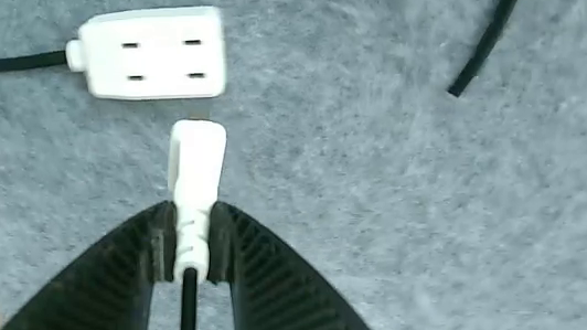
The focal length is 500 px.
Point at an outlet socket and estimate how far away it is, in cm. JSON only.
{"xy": [151, 53], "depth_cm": 19.1}
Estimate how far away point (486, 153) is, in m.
0.215
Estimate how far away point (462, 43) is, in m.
0.198
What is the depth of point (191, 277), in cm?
11.5
